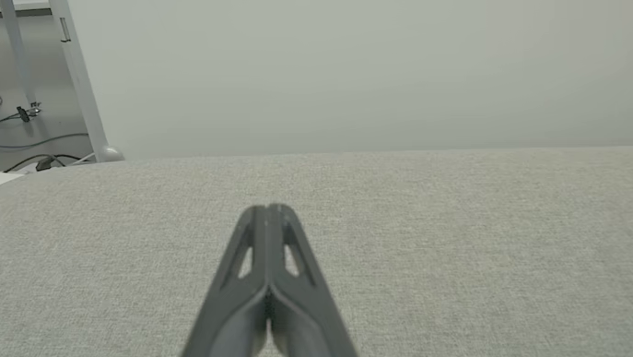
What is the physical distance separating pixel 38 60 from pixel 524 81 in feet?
6.738

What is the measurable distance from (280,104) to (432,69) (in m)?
0.216

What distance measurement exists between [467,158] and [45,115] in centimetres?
147.3

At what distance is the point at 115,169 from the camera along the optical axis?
456 millimetres

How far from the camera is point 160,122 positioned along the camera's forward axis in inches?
27.40

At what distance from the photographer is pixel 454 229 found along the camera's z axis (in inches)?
13.72

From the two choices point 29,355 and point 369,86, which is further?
point 369,86

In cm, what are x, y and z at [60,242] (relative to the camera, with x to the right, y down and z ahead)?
(-20.8, 5.2, 33.9)

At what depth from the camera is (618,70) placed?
643 mm

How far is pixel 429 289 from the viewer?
0.296m

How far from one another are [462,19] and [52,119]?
1.340 m

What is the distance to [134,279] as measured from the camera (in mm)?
301

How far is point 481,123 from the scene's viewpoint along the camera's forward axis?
2.257ft

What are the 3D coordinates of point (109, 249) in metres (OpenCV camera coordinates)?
(-0.160, 0.055, 0.327)

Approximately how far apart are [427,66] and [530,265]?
0.387 m

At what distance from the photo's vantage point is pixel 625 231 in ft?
1.146

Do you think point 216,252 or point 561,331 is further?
point 216,252

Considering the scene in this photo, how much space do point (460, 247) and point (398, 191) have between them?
81 millimetres

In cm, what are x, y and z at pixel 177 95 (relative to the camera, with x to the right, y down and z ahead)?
(-21.3, -12.8, 66.9)

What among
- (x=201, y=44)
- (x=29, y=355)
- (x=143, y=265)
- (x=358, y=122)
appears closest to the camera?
(x=29, y=355)

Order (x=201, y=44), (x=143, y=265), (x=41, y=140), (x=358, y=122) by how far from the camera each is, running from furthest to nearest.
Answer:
(x=41, y=140) > (x=358, y=122) > (x=201, y=44) > (x=143, y=265)

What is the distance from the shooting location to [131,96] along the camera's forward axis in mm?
670

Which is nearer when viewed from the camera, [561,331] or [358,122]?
[561,331]
